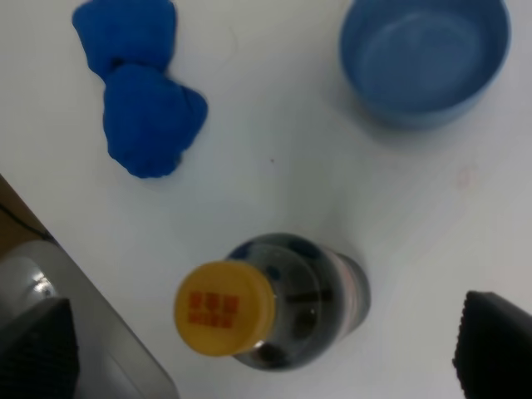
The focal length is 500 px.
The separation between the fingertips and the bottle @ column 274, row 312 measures 0.05m.
